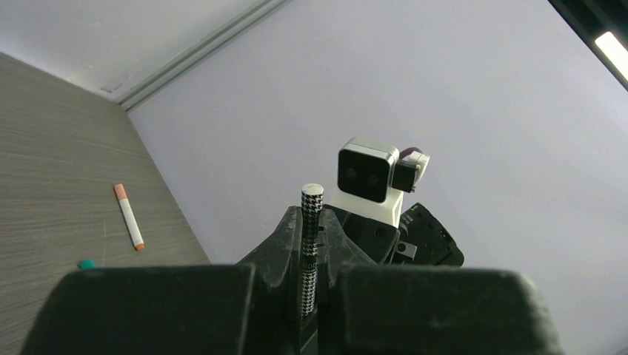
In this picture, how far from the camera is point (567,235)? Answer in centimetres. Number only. 63.2
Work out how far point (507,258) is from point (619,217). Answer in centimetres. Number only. 22.7
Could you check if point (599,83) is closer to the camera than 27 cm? No.
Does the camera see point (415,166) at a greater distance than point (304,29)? No.
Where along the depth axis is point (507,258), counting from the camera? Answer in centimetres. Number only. 64.2
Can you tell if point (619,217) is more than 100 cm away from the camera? No.
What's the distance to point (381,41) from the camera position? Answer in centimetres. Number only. 71.5
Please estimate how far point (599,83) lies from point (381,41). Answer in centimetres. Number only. 45.5
